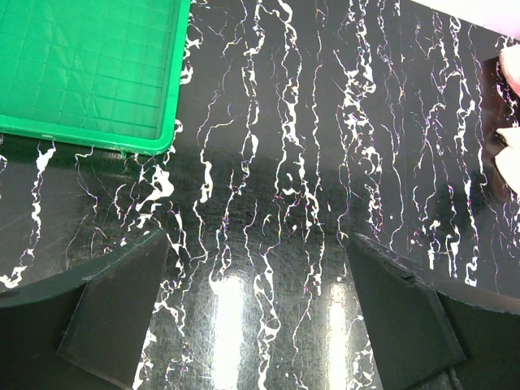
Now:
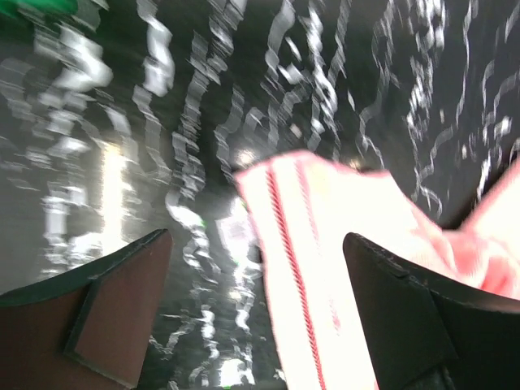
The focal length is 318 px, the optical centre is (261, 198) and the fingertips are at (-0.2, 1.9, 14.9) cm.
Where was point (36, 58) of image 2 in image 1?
[139, 185]
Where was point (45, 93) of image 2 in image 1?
[140, 204]
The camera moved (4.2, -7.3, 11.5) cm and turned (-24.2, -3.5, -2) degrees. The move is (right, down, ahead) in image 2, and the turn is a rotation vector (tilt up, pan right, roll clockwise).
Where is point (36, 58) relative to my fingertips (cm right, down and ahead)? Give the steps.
In image 1: (139, 185)
Lens distortion: small
Corrected for the turn = (139, 185) rotated by (24.2, 3.5, 2) degrees = (151, 37)
Parallax in x = 151 − 36 = 115 px
Pixels from centre = 151 − 261 = -110 px
Depth = (focal length × move right − pixels from centre × move ahead) ÷ parallax = (318 × 4.2 − (-110) × 11.5) ÷ 115 = (1335.6 − (-1265)) ÷ 115 = 2600.6 ÷ 115 = 22.6 cm
Right of the camera ≈ -16.2 cm
Down from the camera ≈ -10.0 cm
Offset = (right, down, depth) − fingertips = (-16.2, -10.0, 22.6) − (-0.2, 1.9, 14.9) = (-16.0, -11.9, 7.7) cm
Between the fingers? no
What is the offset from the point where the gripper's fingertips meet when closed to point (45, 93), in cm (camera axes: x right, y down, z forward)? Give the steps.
In image 1: (140, 204)
Lens distortion: small
Corrected for the turn = (140, 204) rotated by (24.2, 3.5, 2) degrees = (155, 59)
Parallax in x = 155 − 45 = 110 px
Pixels from centre = 155 − 261 = -106 px
Depth = (focal length × move right − pixels from centre × move ahead) ÷ parallax = (318 × 4.2 − (-106) × 11.5) ÷ 110 = (1335.6 − (-1219)) ÷ 110 = 2554.6 ÷ 110 = 23.2 cm
Right of the camera ≈ -16.0 cm
Down from the camera ≈ -7.8 cm
Offset = (right, down, depth) − fingertips = (-16.0, -7.8, 23.2) − (-0.2, 1.9, 14.9) = (-15.8, -9.7, 8.3) cm
Between the fingers? no
